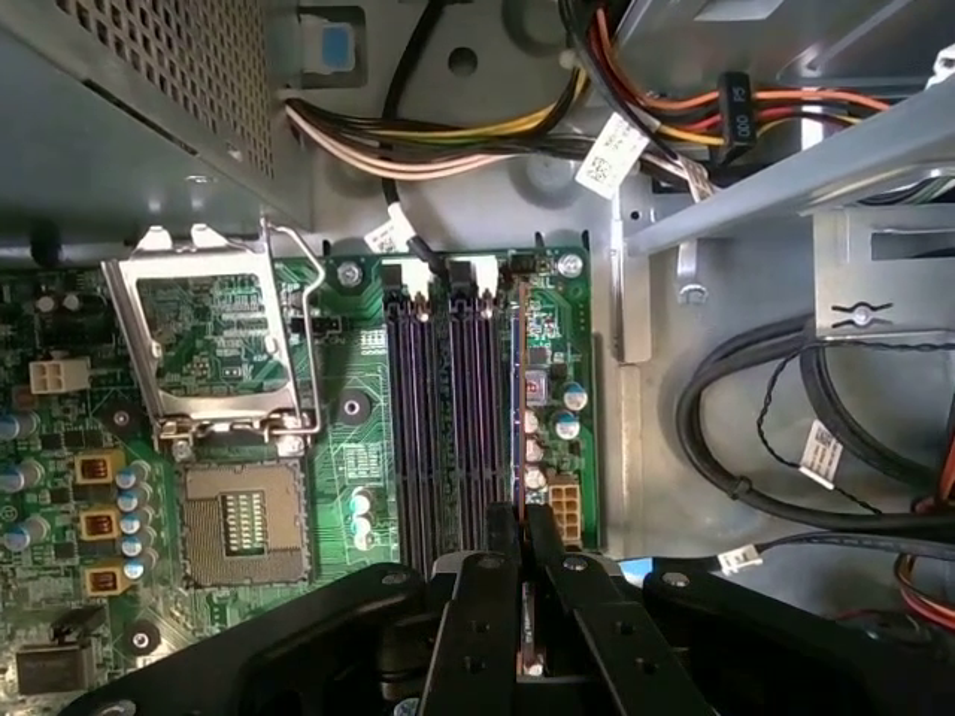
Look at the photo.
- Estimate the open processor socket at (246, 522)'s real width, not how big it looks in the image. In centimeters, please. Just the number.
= 4
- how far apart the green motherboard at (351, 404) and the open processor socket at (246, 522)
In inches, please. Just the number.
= 2
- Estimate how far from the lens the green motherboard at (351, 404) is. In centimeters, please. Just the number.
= 19
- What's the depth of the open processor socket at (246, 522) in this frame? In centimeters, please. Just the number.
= 19
